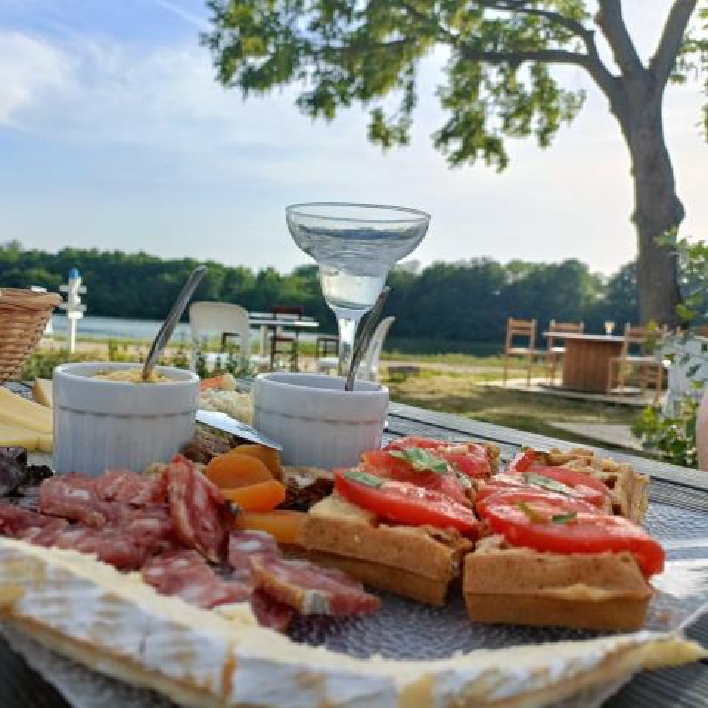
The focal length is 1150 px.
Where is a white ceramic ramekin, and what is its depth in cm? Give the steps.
Location: (120, 418)
Edges: (53, 425), (195, 409)
Size in the image = sqrt((195 - 53)**2 + (425 - 409)**2) = 143 px
Real size ~ 6.2 cm
Depth = focal length * real size / size in the image = 1150 * 6.2 / 143 = 49.9 cm
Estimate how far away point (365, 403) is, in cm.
51.7
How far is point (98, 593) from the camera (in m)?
0.313
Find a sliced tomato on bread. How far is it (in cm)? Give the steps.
Location: (404, 502)
Edges: (335, 480), (477, 524)
Size in the image = sqrt((477 - 335)**2 + (524 - 480)**2) = 149 px
Real size ~ 5.2 cm
Depth = focal length * real size / size in the image = 1150 * 5.2 / 149 = 40.1 cm
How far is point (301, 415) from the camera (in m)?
0.520
